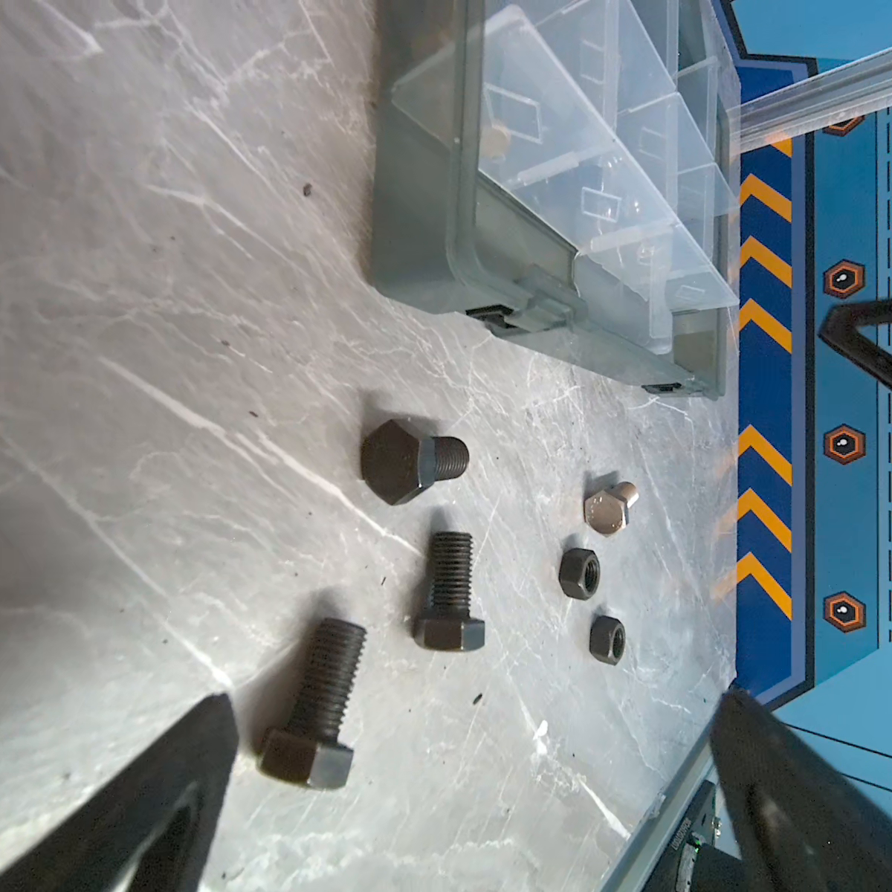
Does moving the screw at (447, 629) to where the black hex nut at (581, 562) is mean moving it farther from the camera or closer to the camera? farther
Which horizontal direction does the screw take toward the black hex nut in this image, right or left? right
